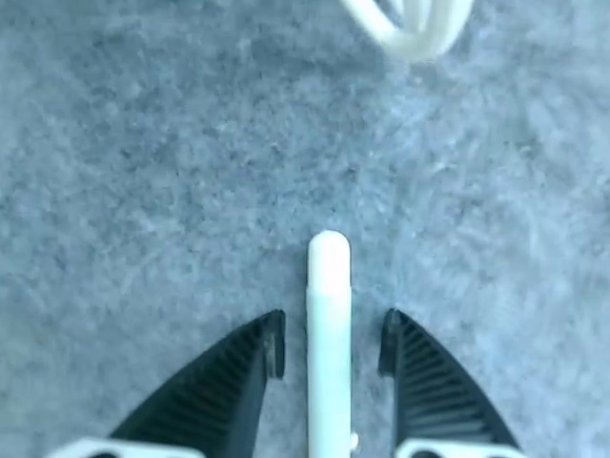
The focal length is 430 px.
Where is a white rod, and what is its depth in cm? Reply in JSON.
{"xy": [329, 287], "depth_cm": 11.8}
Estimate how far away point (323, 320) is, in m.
0.120
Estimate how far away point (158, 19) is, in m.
0.112
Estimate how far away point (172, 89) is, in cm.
11.5
